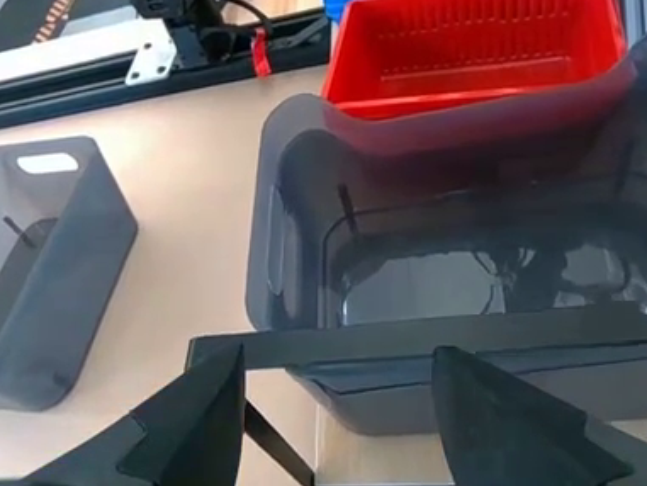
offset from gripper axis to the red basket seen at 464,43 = right: 10.6 cm, up: 7.5 cm
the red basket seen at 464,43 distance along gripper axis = 30.3 cm
